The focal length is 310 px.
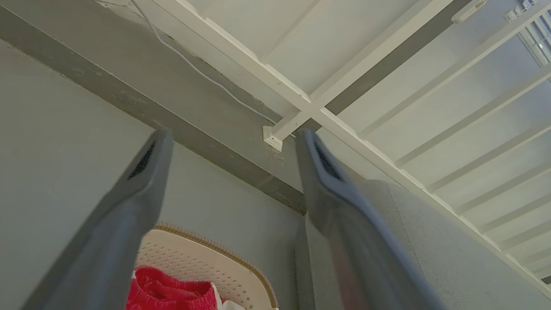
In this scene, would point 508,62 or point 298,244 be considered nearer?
point 298,244

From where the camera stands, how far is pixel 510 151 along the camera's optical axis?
1081 millimetres

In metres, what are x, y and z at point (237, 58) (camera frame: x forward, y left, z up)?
(0.773, 0.095, 0.248)

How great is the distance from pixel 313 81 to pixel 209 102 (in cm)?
45.4

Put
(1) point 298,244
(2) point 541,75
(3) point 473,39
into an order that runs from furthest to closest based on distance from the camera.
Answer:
(3) point 473,39 > (2) point 541,75 > (1) point 298,244

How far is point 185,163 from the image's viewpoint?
760mm

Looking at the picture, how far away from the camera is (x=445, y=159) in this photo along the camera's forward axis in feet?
4.065

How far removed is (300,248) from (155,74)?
1.862 feet

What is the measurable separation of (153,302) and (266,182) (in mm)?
487

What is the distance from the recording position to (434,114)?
1.263 metres

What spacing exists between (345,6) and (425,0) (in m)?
0.287

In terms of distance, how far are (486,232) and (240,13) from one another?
1.275 metres

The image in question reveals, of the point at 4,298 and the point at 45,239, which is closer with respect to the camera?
the point at 4,298

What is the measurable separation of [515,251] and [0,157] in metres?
1.827

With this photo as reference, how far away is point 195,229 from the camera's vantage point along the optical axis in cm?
67.4

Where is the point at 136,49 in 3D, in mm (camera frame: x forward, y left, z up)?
(751, 364, 279)

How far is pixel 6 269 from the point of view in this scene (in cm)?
38.8

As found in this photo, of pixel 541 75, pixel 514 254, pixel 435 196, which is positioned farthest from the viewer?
pixel 514 254

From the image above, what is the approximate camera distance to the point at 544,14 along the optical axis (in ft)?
2.672

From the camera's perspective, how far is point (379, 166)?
3.526 feet

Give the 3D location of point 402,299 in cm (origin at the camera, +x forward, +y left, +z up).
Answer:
(6.3, -2.3, -2.6)

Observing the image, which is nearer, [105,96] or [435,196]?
[105,96]

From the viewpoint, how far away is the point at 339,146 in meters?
1.274
